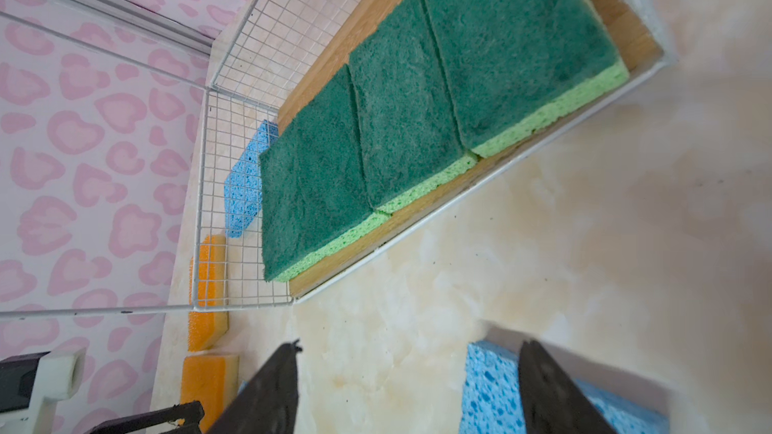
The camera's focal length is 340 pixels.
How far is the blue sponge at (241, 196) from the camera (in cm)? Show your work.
True span ≈ 12.8 cm
Opposite edges: (232, 237), (259, 125)
Apparent span = sqrt((259 - 232)^2 + (237 - 125)^2) = 115 px
Distance from the camera = focal length * true span / apparent span = 340 * 12.8 / 115 = 37.8 cm
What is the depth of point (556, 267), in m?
0.156
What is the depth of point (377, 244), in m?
0.229
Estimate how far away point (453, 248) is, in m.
0.197
